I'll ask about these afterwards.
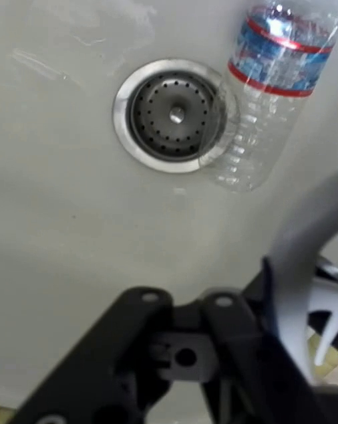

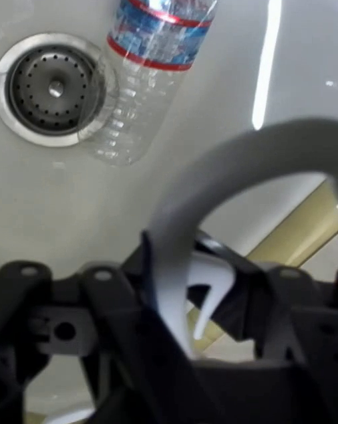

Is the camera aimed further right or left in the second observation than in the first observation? Right
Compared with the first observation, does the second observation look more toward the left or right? Right
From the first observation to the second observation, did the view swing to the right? Yes
